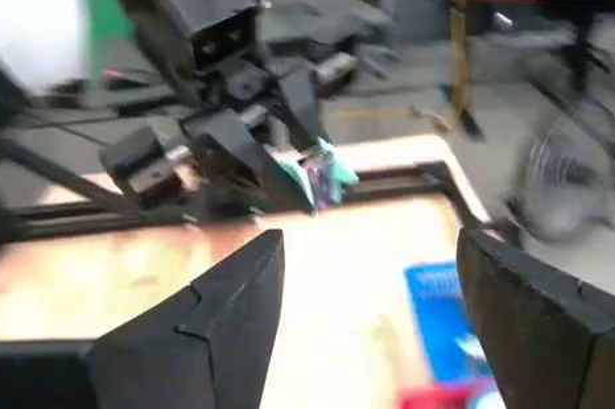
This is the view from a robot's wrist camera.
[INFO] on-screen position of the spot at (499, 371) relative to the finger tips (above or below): below
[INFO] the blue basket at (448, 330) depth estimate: 0.50m
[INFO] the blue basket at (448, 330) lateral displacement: 0.12m right
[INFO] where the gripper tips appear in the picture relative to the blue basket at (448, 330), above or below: above
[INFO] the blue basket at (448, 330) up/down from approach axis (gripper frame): 0.30m down
